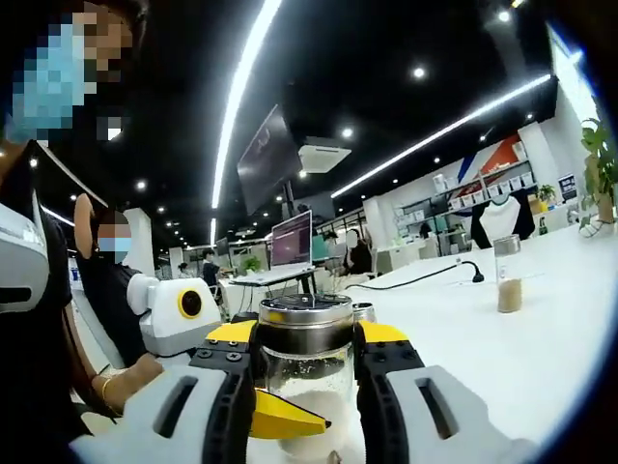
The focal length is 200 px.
### From the camera's point of view, is the spot at pixel <354, 118> more than 180 cm away?
yep

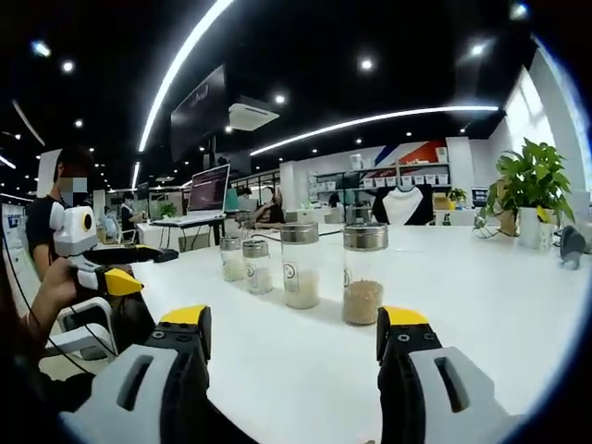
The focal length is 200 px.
### From the camera's point of view, is the spot at pixel <424, 305> more than 11 cm away?
yep

